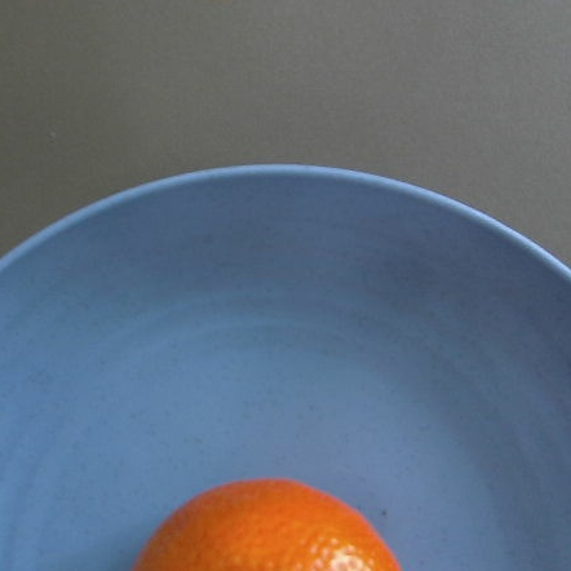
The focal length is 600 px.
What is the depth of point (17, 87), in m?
0.193
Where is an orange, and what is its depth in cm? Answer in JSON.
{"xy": [256, 549], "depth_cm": 12.8}
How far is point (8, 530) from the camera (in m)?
0.171
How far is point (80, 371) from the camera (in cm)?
17.4
